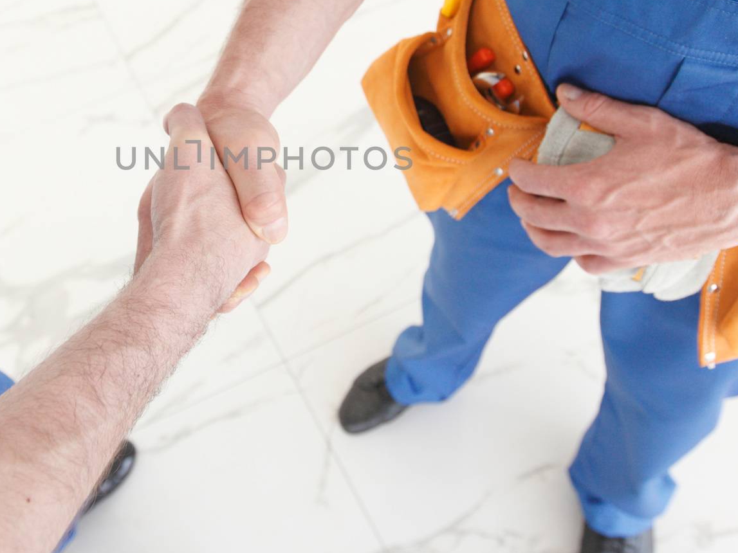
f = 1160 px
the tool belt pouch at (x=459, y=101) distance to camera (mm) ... 808
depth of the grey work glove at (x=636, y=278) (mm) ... 764
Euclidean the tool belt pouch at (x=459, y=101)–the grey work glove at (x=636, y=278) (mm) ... 167
